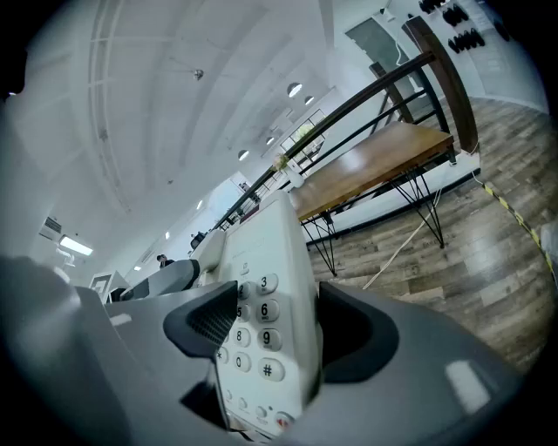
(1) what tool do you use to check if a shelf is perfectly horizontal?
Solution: a spirit level
(2) Let me check the distance from the telephone at (261, 305) to the table at (374, 170). Measure in m. Just the number.
Solution: 0.71
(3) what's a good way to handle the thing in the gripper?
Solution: hold it gently by the sides
(4) Check which of the point at (185, 113) and the point at (252, 218) is farther from the camera.
Solution: point at (185, 113)
(5) Give me the range from the camera to the point at (261, 239). Measure in m. Just the number.
Solution: 0.11
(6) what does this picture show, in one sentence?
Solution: a gripper holding a white phone with a keypad in a bright room with a wooden table and a railing.
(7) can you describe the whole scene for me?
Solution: a gripper with dark pads is holding a white phone handset with number buttons, seen through a tilted wide-angle lens. behind it there's a wooden table with thin black legs next to a dark railing, on a wood-look floor. the room is bright, with a high white ceiling and several lights.
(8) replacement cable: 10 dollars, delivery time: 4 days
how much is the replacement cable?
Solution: 10 dollars
(9) Now determine: the table at (374, 170) or the telephone at (261, 305), which is farther from the camera?
Solution: table
